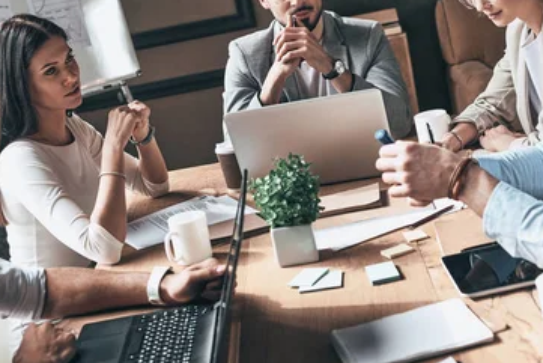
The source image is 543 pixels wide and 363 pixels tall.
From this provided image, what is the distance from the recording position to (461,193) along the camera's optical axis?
1489 millimetres

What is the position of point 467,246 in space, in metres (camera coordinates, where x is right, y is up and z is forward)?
(0.35, -0.12, 1.59)

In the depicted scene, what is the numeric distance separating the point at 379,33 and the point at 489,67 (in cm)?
154

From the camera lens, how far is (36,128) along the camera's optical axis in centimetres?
223

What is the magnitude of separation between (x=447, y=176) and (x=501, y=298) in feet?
0.78

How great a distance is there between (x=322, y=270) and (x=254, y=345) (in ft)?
0.96

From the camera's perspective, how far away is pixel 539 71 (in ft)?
7.67

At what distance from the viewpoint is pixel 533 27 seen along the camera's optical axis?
90.8 inches

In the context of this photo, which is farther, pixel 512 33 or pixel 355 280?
pixel 512 33

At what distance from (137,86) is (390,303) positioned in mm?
2895

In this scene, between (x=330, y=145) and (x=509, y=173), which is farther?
(x=330, y=145)

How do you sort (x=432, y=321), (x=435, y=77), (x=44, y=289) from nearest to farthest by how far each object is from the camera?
(x=432, y=321) → (x=44, y=289) → (x=435, y=77)

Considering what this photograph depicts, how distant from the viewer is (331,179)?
2184 millimetres

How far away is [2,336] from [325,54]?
137cm

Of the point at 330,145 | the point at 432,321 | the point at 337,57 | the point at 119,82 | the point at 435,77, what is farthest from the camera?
the point at 435,77

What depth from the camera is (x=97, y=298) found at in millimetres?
1635

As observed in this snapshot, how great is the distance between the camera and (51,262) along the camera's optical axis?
2.14m

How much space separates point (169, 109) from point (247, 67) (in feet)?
4.79

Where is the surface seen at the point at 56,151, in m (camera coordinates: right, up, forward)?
(-0.55, 0.08, 2.25)

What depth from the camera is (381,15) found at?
410 cm

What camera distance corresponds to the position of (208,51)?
4111 mm

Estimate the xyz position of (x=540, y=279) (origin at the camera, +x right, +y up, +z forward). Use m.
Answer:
(0.36, -0.13, 1.21)

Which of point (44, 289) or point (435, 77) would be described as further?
point (435, 77)
